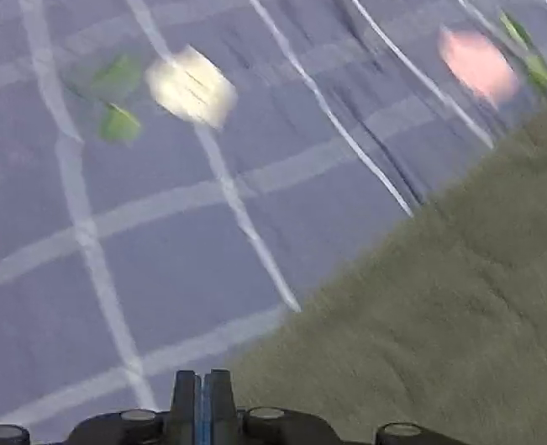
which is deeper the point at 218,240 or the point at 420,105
the point at 420,105
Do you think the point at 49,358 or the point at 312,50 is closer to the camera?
the point at 49,358
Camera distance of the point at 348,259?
261 millimetres
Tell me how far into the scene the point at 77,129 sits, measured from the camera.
303 millimetres
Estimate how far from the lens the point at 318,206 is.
278 millimetres
